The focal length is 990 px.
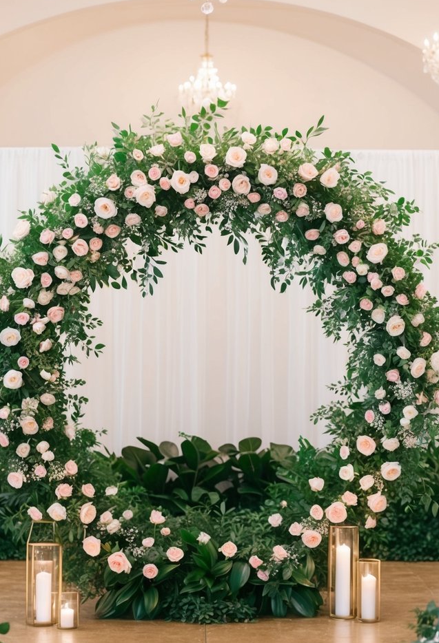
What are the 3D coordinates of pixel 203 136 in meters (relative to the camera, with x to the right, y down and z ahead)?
(-0.09, -1.07, 5.69)

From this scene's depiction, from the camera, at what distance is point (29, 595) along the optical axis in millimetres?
5600

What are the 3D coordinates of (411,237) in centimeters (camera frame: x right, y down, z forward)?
(150, -66, 775)

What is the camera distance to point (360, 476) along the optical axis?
19.0 feet

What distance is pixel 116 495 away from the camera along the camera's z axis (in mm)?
5968

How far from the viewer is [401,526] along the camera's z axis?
293 inches

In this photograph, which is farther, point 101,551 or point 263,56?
point 263,56

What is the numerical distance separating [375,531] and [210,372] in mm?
1905

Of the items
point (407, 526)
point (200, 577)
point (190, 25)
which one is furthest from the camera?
point (190, 25)

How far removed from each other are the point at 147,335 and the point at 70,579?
8.29 feet

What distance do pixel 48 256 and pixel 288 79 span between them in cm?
440

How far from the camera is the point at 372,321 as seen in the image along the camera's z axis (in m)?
5.76

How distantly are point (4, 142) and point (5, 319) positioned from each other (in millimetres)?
4007

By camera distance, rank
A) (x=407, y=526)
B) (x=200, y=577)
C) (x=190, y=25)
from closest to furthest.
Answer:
(x=200, y=577), (x=407, y=526), (x=190, y=25)

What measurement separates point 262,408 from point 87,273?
2679 mm

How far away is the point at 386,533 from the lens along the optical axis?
733 cm

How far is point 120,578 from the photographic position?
5701 millimetres

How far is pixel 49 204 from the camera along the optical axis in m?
5.70

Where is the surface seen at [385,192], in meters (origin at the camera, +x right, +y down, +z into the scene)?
(0.95, -0.74, 5.66)

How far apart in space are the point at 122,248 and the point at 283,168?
1.04 metres

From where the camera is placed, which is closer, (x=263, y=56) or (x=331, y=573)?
(x=331, y=573)

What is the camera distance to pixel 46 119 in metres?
9.17
